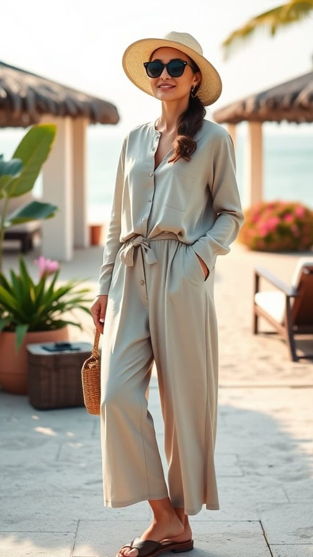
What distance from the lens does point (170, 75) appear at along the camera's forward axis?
3.24 metres

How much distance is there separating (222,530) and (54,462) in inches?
48.9

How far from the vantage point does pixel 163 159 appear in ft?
10.7

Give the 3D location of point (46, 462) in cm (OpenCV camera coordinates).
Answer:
(-58, 96, 461)

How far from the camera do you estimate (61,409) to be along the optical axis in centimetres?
568

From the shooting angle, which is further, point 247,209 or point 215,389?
point 247,209

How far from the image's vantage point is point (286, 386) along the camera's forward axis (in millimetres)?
6203

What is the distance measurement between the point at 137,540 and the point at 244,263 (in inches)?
425

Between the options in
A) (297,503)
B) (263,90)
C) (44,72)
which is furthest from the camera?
(44,72)

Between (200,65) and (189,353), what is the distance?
1086 millimetres

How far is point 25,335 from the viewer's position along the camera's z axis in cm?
594

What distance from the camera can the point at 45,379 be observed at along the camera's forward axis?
18.3 feet

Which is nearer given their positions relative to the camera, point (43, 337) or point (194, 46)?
point (194, 46)

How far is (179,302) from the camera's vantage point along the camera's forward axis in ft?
10.4

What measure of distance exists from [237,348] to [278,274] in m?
4.81

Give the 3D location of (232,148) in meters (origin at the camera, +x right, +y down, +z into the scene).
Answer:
(0.28, -0.49, 3.26)

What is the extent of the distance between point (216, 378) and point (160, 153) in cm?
87

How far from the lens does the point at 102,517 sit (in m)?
3.82

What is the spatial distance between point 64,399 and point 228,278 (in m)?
6.74

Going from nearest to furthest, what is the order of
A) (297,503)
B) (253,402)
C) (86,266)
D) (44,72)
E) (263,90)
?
(297,503), (253,402), (86,266), (263,90), (44,72)

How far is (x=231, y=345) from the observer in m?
7.74

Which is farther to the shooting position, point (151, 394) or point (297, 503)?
point (151, 394)

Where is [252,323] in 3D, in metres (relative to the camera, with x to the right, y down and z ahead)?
(0.94, 0.44, 8.57)
